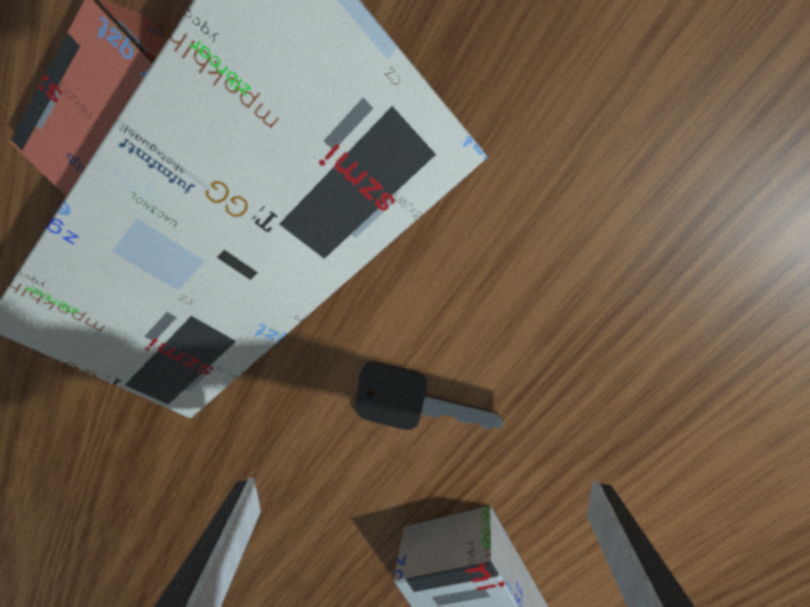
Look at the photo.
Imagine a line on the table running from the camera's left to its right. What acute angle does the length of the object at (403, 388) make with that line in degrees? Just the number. 10
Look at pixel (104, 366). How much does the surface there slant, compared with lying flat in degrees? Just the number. 21
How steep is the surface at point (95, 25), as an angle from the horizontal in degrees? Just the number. 0
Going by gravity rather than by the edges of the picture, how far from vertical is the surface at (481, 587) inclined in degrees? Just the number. 90
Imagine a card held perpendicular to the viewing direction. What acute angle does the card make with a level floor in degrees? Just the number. 24
